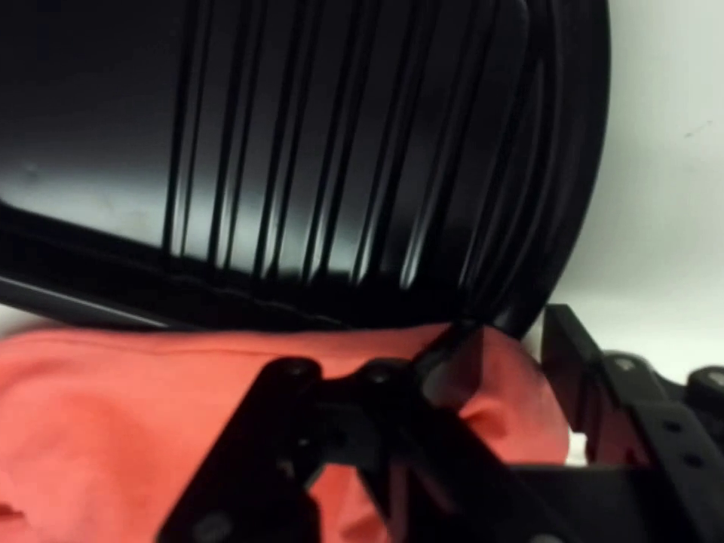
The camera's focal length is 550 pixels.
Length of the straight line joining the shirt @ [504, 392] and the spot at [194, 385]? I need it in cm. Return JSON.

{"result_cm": 12}

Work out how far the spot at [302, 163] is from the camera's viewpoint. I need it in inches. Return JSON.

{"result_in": 7}

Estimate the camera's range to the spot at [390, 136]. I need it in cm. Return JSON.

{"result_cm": 18}

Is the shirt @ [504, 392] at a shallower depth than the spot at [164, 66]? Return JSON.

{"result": true}

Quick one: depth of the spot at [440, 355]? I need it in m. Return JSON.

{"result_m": 0.14}

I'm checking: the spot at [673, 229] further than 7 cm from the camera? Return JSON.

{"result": true}

